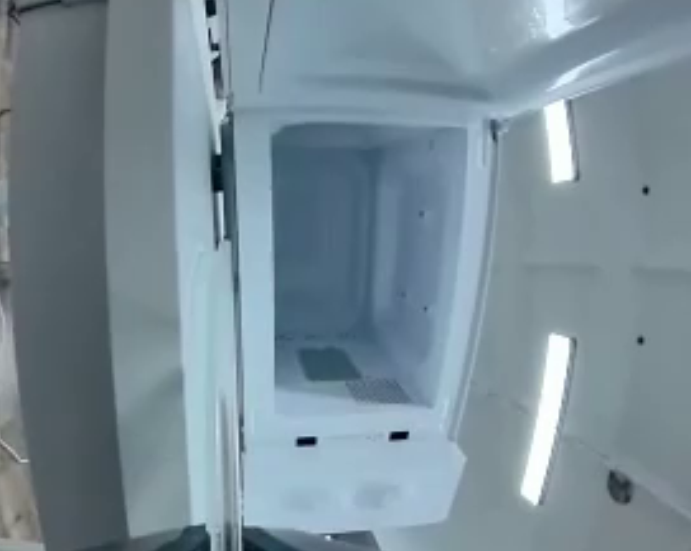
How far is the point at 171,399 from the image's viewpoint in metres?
0.101

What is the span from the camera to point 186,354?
0.107m

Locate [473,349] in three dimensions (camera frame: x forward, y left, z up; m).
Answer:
(0.403, -0.134, -0.073)

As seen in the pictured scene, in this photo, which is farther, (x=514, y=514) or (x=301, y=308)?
(x=514, y=514)

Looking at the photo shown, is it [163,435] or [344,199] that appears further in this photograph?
[344,199]

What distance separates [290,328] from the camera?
0.605 m

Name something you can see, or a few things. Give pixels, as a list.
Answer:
- plate (224,443)

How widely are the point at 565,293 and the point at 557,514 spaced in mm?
1776

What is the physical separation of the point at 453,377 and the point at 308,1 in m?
0.355

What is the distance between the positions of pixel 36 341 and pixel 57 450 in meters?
0.044

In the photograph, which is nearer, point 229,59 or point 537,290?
point 229,59

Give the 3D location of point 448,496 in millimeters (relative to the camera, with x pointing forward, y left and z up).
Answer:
(400, -127, -240)

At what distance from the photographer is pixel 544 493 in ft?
7.901

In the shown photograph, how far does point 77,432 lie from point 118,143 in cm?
10.5

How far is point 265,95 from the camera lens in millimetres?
272

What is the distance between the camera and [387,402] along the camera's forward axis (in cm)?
41.6

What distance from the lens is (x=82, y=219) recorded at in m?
0.115

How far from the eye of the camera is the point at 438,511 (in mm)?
401
